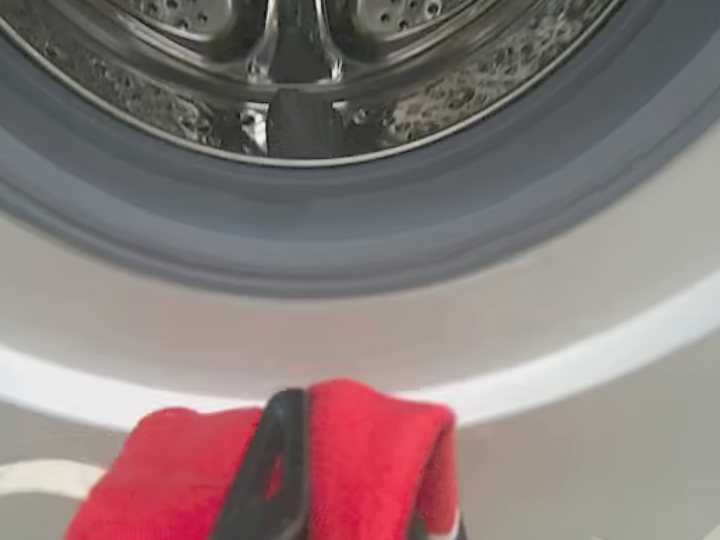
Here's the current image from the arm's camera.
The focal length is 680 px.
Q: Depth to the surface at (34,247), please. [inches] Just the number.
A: 9.5
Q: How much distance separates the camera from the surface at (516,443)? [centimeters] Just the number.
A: 33.2
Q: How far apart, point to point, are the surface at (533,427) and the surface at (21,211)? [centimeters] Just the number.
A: 23.8
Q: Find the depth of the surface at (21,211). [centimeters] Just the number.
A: 23.1
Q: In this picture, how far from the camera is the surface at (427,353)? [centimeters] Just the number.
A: 29.3
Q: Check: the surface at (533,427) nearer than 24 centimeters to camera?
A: no
